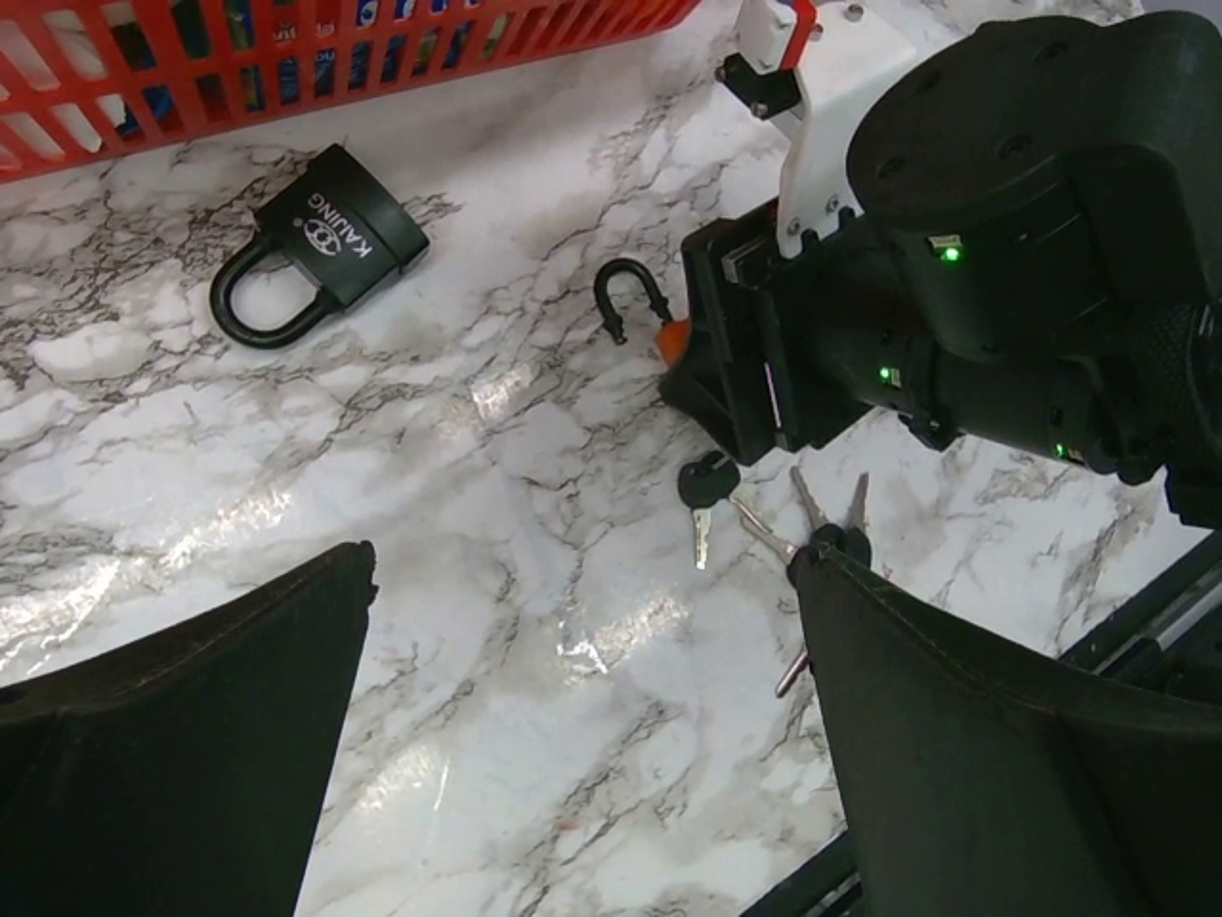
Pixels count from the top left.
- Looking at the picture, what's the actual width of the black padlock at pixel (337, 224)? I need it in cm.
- Close to 5.2 cm.
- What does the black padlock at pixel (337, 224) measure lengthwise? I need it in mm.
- I make the black padlock at pixel (337, 224) about 88 mm.
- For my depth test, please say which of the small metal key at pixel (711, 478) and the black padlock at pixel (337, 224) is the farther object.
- The small metal key, it's more distant.
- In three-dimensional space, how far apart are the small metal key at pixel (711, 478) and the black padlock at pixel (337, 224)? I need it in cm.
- Around 20.5 cm, point to point.
